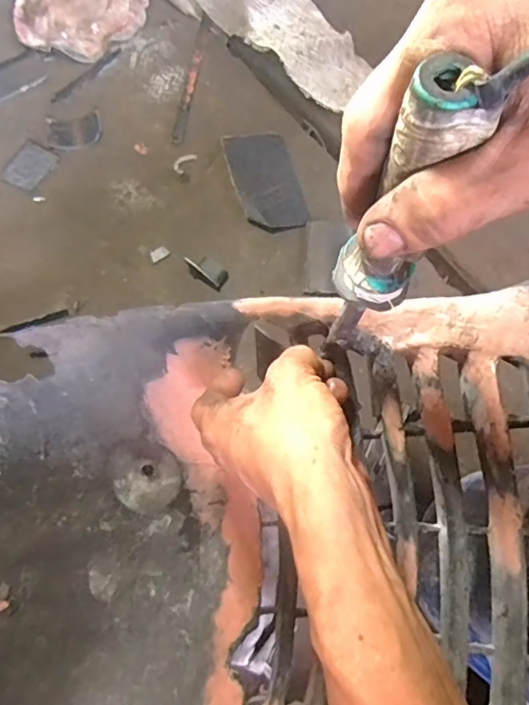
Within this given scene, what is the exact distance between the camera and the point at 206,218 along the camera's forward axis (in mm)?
561

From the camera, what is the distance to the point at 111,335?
377mm

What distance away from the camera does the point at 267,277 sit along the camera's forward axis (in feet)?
1.759

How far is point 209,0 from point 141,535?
600 mm

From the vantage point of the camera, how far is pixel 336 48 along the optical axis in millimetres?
612

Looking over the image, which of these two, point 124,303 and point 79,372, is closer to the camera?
point 79,372

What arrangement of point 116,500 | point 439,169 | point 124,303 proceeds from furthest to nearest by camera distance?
1. point 124,303
2. point 116,500
3. point 439,169

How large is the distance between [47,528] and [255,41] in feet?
1.733

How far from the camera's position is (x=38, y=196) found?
0.562m

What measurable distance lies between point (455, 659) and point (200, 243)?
1.377 feet

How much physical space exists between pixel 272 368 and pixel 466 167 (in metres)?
0.155

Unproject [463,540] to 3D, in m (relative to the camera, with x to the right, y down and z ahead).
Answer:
(0.107, 0.102, 0.293)

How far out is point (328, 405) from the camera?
27.1 centimetres

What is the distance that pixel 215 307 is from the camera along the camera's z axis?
1.151ft

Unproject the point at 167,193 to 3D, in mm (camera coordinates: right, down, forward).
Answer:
(-101, -167, 569)

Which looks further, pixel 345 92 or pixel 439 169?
pixel 345 92

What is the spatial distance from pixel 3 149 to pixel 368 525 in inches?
21.76

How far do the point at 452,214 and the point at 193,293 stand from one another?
1.294 ft

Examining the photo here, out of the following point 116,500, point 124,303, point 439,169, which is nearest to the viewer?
point 439,169

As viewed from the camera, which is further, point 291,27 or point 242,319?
point 291,27

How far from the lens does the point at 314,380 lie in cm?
28.4

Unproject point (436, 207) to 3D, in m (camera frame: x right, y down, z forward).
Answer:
(0.052, -0.044, 0.164)

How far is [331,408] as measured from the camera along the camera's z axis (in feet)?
0.887
